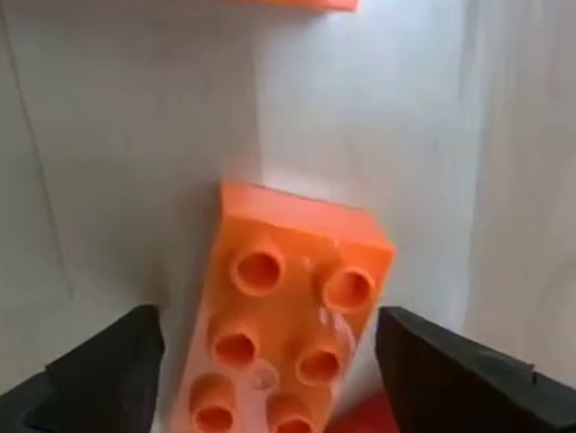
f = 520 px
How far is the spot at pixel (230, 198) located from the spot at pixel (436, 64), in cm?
About 4.6 cm.
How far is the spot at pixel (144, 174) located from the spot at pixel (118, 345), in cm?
About 3.5 cm.
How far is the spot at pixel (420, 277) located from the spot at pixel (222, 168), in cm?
About 5.0 cm.
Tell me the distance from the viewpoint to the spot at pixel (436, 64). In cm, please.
About 10.2 cm.
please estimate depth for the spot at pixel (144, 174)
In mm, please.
About 101 mm.
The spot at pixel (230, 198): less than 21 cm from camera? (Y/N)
Y.
